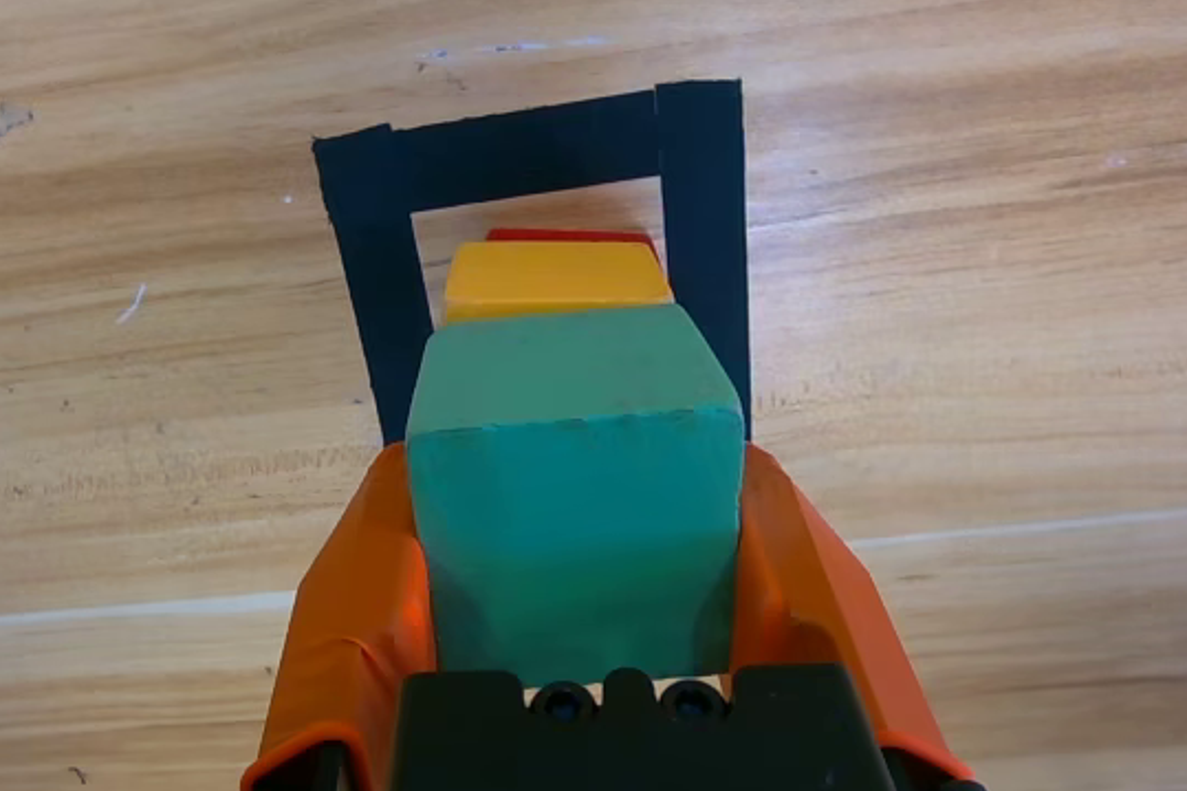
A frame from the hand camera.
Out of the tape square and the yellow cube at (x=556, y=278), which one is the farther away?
the tape square
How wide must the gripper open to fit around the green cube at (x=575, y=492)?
41 mm
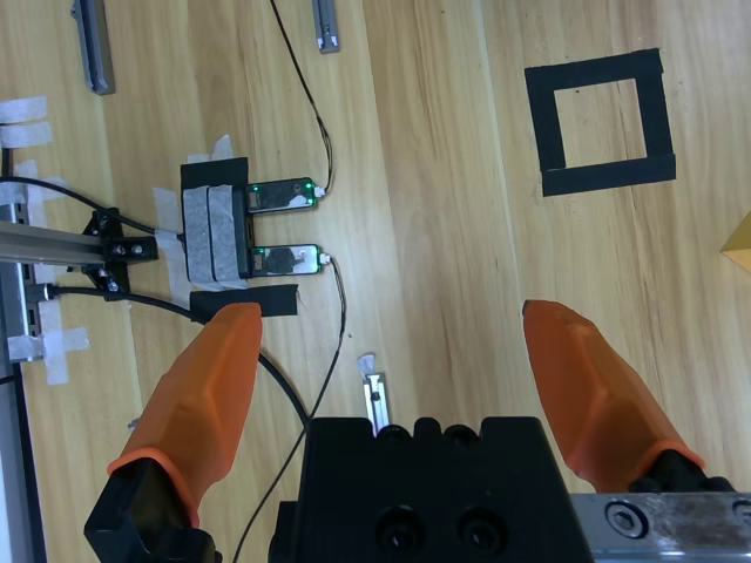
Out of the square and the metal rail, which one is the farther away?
the square
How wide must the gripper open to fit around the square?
103 mm
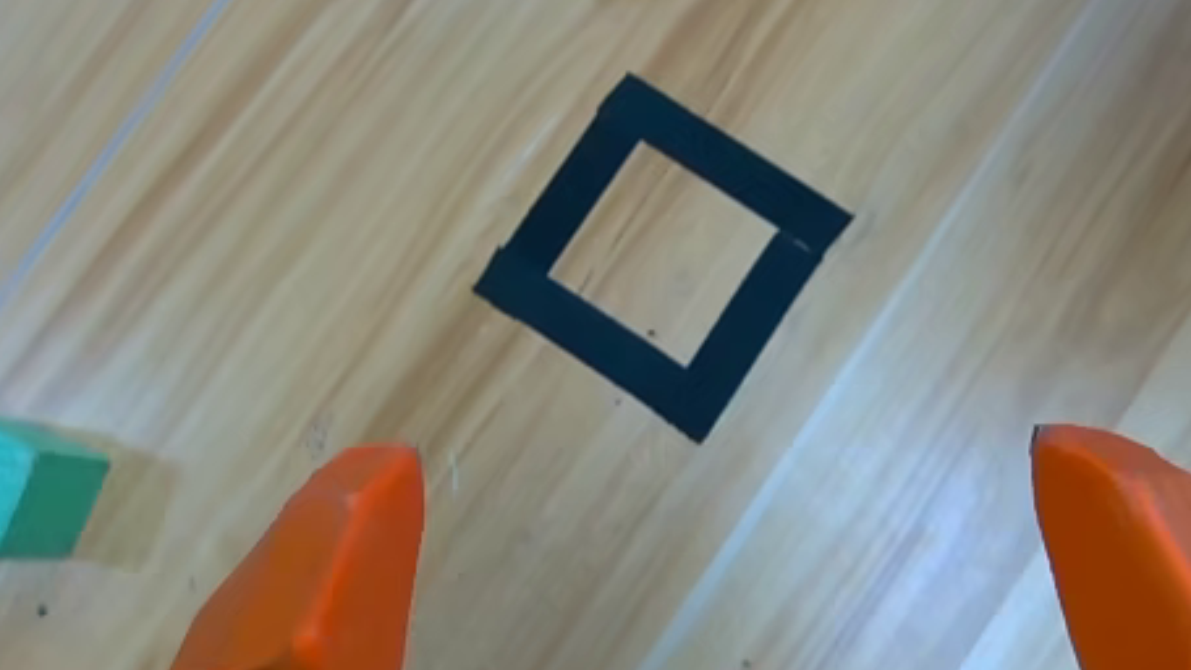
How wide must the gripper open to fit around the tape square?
100 mm
